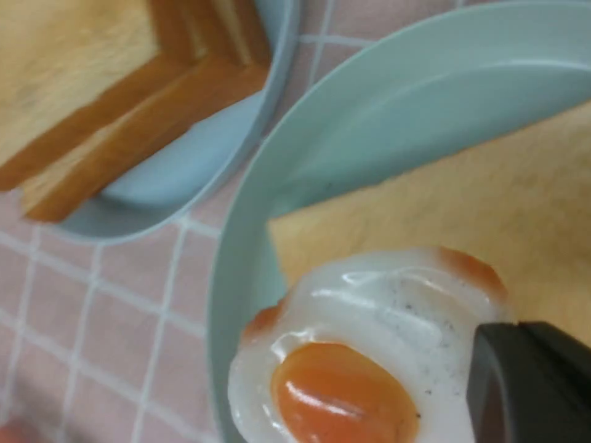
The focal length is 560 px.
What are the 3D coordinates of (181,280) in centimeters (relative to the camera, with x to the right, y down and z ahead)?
(-5.0, 2.6, 24.5)

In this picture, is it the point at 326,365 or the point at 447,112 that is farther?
the point at 447,112

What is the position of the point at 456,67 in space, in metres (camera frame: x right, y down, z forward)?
(0.052, -0.050, 0.183)

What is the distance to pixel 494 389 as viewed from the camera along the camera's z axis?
0.086 metres

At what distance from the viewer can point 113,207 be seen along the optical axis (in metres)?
0.261

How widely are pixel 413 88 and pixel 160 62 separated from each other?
86 mm

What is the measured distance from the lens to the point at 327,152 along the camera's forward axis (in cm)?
20.8

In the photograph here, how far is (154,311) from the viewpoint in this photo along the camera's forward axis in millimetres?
252

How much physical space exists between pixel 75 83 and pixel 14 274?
0.152m

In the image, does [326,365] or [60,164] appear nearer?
[326,365]

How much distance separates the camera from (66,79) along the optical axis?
0.205 meters

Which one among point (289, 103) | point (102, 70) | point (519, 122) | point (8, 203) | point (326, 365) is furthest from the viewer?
point (8, 203)

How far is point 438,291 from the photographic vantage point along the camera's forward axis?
10.9 centimetres

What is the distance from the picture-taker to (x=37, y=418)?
290mm

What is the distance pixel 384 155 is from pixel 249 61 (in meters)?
0.062

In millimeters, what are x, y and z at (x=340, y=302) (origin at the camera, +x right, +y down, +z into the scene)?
(9, 17, 113)

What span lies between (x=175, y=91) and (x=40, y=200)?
8.4 cm

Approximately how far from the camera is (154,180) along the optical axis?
0.252 meters

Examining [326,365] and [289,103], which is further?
[289,103]

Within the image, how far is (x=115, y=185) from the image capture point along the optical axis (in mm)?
264

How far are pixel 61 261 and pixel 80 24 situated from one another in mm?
133

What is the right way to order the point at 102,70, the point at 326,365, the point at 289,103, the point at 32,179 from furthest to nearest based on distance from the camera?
the point at 32,179
the point at 289,103
the point at 102,70
the point at 326,365

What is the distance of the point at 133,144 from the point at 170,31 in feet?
0.177
